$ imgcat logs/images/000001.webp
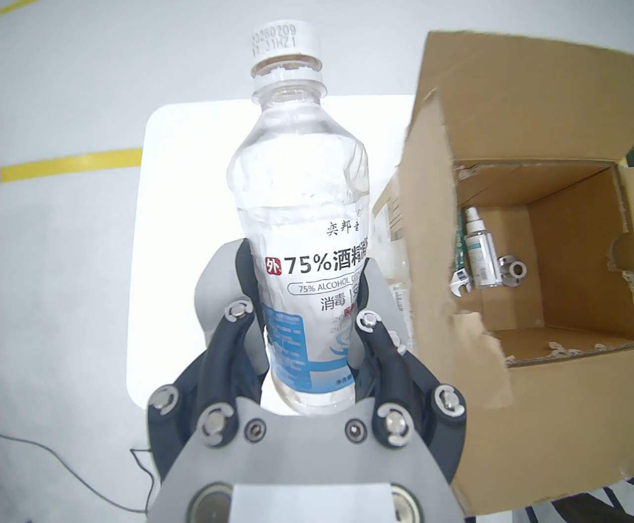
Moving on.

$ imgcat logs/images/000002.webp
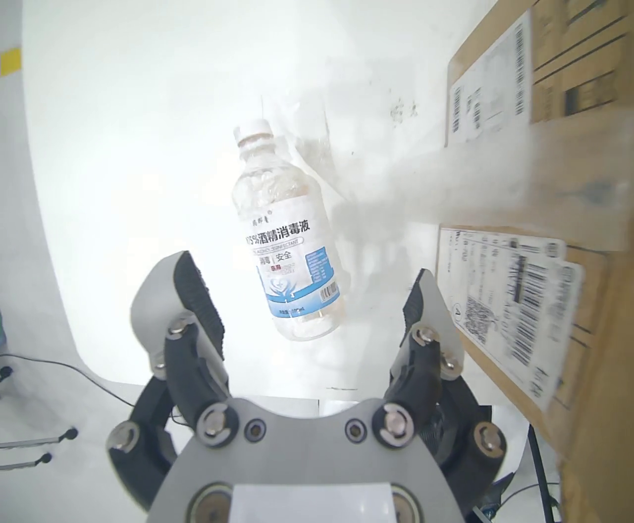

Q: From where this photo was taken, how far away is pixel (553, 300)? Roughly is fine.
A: ~10 centimetres
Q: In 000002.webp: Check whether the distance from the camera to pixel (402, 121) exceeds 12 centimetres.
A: Yes
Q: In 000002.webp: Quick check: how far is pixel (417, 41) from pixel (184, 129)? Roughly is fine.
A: ~23 centimetres
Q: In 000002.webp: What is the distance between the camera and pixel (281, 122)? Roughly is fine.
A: ~22 centimetres
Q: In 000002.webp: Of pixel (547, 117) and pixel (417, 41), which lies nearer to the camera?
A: Pixel (547, 117)
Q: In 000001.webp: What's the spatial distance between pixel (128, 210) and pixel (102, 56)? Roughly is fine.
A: ~98 centimetres
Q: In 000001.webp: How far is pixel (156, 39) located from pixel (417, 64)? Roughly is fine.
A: ~141 centimetres
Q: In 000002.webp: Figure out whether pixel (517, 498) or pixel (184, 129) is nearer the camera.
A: Pixel (184, 129)
